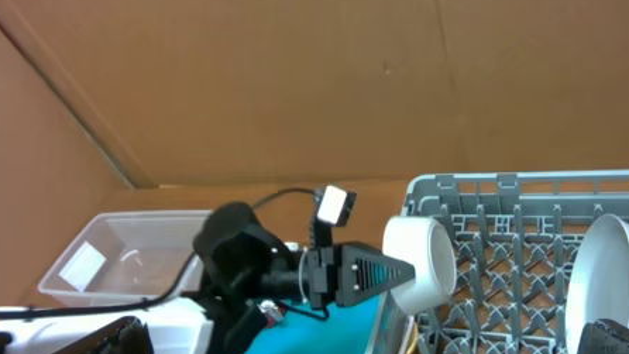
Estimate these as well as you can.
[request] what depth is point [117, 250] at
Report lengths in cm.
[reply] Close to 101.4 centimeters.
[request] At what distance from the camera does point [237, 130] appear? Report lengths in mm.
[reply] About 962 millimeters from the camera.
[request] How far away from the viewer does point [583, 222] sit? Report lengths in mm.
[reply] That's 650 millimeters.
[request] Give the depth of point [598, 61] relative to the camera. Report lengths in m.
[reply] 0.602 meters, roughly.
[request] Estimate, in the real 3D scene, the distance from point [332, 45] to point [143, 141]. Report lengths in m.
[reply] 0.573 meters or so.
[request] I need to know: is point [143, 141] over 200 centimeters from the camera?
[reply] no
